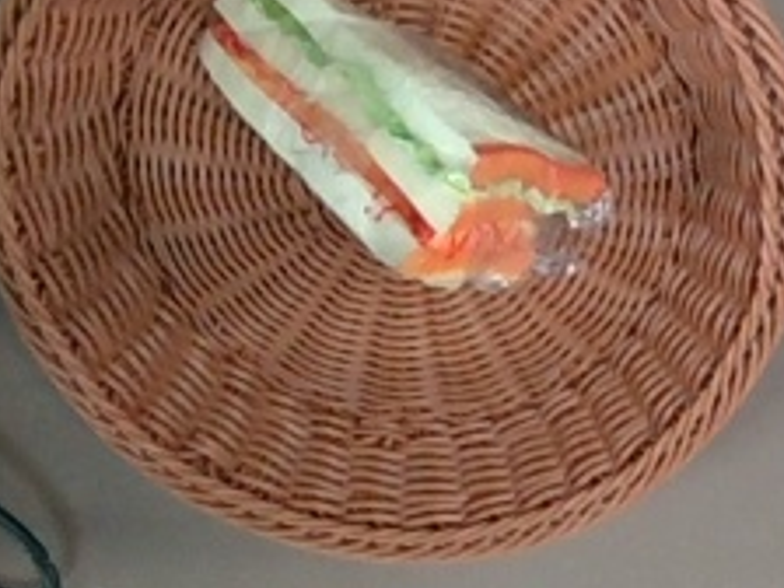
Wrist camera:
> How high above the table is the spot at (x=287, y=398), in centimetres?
2 cm
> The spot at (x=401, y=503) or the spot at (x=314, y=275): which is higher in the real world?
the spot at (x=401, y=503)
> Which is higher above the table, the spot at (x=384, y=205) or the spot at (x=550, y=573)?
the spot at (x=384, y=205)
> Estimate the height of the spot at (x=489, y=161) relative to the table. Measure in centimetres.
12 cm
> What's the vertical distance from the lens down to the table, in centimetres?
49 cm
